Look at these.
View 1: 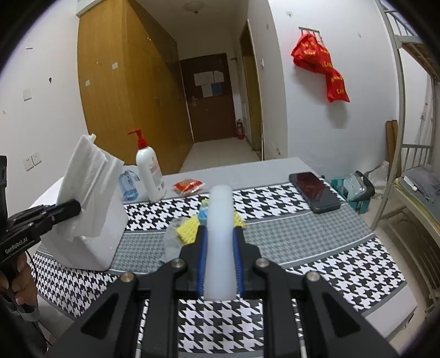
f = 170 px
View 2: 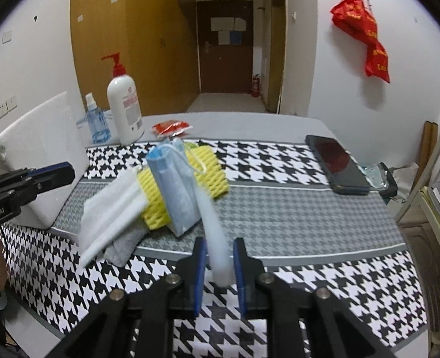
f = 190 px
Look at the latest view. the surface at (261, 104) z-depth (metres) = 2.9
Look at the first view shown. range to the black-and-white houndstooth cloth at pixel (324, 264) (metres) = 0.2
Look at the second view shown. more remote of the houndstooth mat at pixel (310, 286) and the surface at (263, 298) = houndstooth mat at pixel (310, 286)
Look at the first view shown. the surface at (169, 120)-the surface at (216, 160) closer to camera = surface at (169, 120)
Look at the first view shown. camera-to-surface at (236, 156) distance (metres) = 2.8
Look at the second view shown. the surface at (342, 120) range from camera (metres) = 1.1
